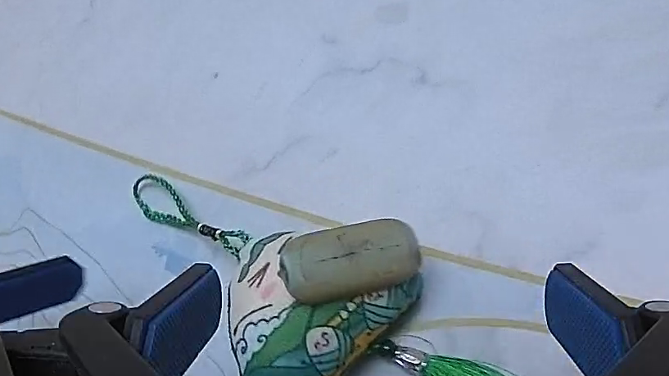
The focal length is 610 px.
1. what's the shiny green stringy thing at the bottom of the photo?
a tassel
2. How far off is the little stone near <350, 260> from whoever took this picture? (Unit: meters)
0.207 m.
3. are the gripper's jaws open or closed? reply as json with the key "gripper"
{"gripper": "open"}
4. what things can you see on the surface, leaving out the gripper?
a green patterned fabric charm with a cord loop and tassel, and a smooth greenish-grey rounded object
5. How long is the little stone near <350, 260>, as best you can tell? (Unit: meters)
0.050 m.
